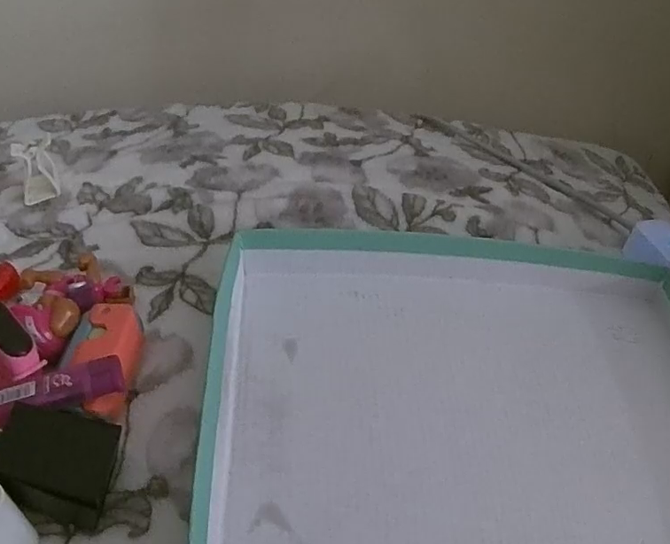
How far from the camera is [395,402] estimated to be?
26.2cm

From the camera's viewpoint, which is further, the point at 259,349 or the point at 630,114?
the point at 630,114

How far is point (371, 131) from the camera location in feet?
1.642

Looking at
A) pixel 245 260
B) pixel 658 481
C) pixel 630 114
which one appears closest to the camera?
pixel 658 481

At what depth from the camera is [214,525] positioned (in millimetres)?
202

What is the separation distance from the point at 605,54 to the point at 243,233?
0.471m

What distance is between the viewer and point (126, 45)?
537 millimetres

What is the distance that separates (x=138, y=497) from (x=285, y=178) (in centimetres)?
27.4

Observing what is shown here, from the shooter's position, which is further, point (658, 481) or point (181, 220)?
point (181, 220)

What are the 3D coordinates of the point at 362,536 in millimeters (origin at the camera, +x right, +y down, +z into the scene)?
(13, 108, 206)

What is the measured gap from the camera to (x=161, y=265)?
1.103 ft

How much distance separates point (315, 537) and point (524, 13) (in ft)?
1.769

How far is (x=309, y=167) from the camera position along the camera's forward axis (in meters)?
0.437

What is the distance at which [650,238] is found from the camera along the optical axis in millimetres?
368

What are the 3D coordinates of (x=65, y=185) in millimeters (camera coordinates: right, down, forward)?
(-220, -85, 418)

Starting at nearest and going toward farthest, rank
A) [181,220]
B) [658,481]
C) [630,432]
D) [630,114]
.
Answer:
[658,481] → [630,432] → [181,220] → [630,114]

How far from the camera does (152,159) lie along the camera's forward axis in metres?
0.445

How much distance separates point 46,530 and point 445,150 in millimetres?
430

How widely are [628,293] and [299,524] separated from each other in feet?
0.904

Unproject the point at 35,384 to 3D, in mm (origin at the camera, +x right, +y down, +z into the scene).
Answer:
(-138, 46, 222)

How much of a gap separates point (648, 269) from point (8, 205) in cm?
48.8

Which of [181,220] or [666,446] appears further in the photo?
[181,220]

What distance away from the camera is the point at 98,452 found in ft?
0.660
